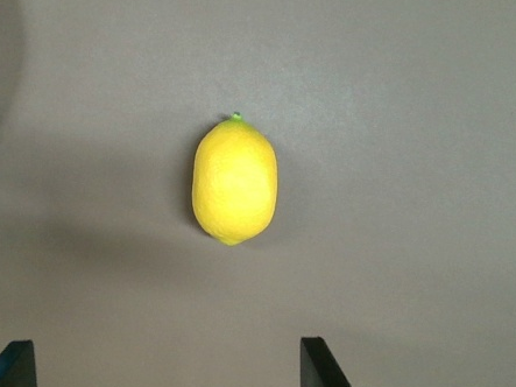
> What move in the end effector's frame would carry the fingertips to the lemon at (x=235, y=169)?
3.7 cm right, 5.1 cm up, 13.6 cm forward.
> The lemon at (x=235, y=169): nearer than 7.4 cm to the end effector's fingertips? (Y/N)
N.
